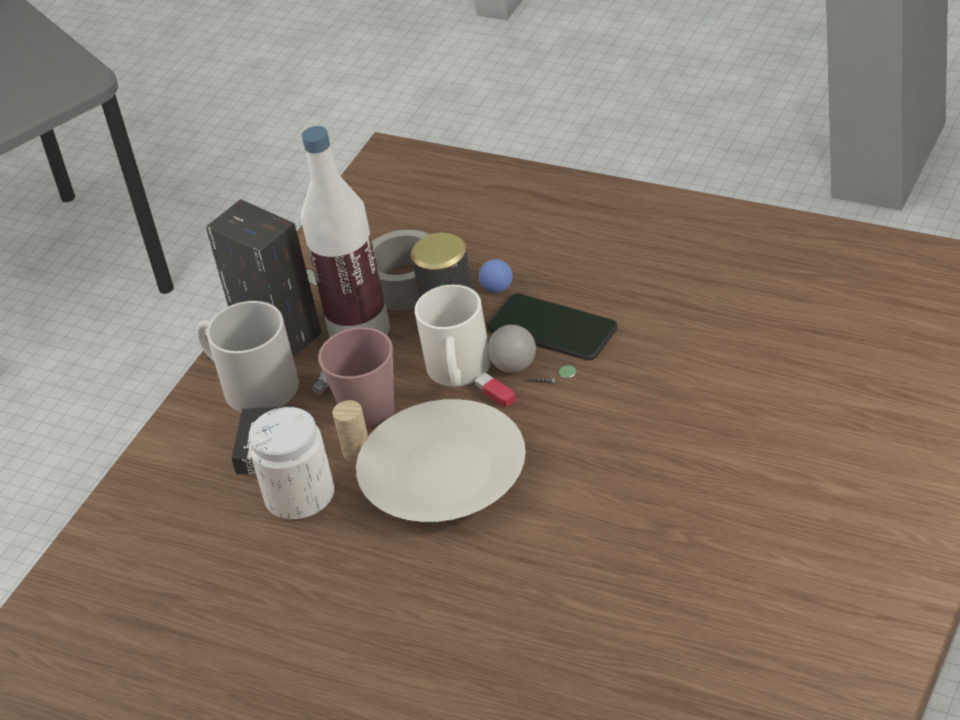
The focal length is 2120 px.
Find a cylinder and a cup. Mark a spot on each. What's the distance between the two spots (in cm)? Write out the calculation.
Cylinder: pixel (350, 428), depth: about 241.5 cm
Cup: pixel (361, 371), depth: about 251.0 cm
Difference across the image: about 6.5 cm
Depth difference = 251.0 - 241.5 = 9.5 cm
Distance = sqrt(difference across the image^2 + depth difference^2) = sqrt(6.5^2 + 9.5^2) = 11.5 cm
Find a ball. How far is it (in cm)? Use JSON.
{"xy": [495, 276], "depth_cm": 260.8}
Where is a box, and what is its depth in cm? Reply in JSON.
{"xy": [265, 267], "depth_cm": 249.3}
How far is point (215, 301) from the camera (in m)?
3.81
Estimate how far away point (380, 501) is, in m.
2.37
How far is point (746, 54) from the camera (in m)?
4.15
